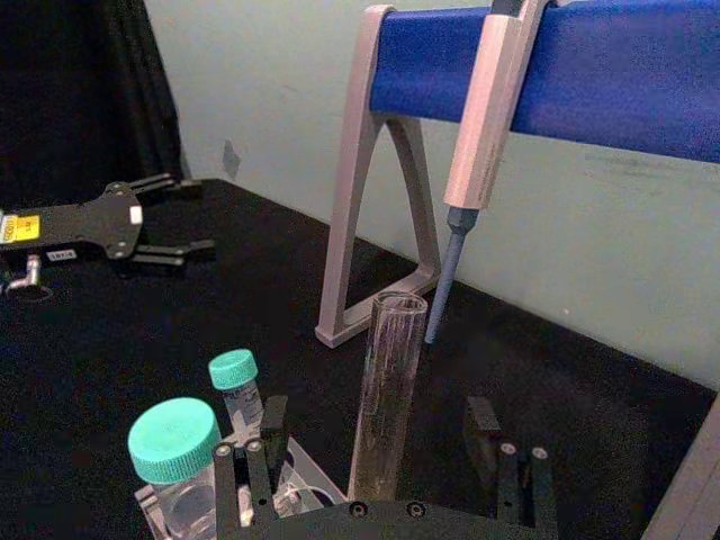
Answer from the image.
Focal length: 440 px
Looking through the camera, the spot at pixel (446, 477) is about 29.0 centimetres away.
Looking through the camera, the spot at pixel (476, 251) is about 46.4 centimetres away.
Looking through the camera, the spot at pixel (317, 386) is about 36.4 centimetres away.
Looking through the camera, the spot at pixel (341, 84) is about 52.6 centimetres away.
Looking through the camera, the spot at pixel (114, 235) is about 33.4 centimetres away.
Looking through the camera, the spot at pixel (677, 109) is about 19.8 centimetres away.
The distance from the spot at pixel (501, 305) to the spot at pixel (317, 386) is 20.6 centimetres.
